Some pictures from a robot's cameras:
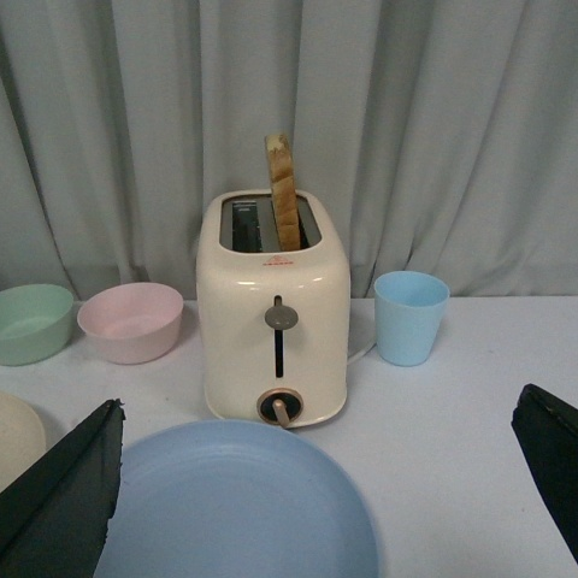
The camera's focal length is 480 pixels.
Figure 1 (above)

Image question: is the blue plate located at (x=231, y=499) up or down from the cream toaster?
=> down
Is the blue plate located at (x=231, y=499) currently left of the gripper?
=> yes
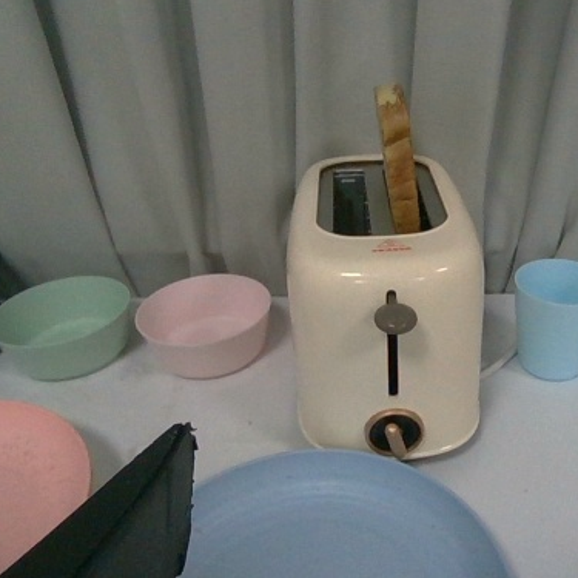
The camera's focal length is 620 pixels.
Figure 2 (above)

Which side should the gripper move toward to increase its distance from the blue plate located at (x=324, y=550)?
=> right
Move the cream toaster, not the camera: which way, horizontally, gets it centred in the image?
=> left
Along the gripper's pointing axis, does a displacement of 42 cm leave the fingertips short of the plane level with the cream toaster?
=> no
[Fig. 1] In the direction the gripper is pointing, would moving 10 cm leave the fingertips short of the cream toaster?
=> yes
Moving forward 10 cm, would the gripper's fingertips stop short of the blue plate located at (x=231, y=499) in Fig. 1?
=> yes
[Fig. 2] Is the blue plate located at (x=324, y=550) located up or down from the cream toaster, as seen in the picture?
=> down
